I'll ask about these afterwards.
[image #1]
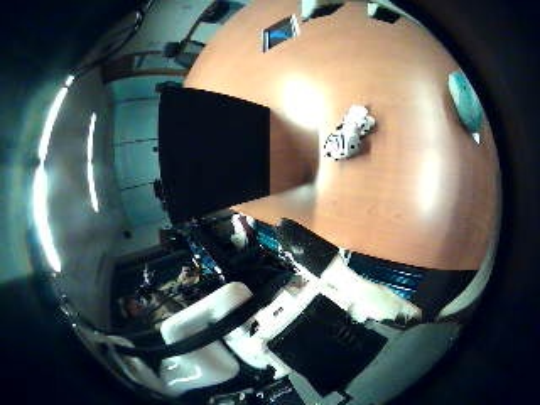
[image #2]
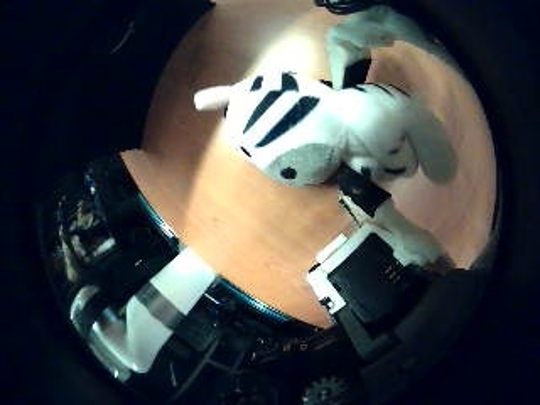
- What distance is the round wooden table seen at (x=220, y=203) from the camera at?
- I'd say 4.9 inches.
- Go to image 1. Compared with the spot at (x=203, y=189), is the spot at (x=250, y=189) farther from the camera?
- yes
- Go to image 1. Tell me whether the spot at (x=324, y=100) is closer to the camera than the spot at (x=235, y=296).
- no
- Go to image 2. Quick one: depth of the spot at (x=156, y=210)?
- About 7.6 inches from the camera.
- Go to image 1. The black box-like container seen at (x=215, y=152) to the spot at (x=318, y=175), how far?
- Somewhere around 9.2 inches.
